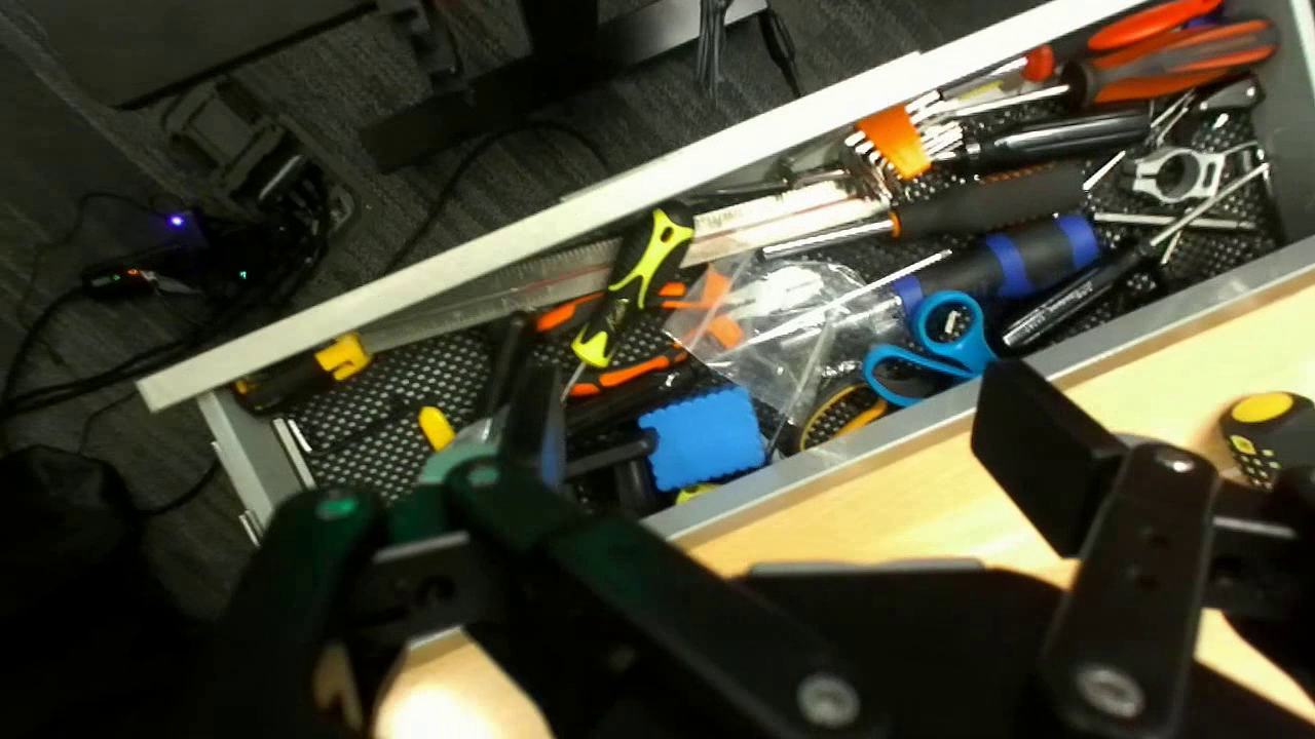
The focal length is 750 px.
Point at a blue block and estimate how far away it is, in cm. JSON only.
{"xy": [703, 435], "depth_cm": 45.8}
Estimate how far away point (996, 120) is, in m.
0.477
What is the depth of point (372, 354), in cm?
42.8
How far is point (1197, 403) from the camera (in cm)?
41.5
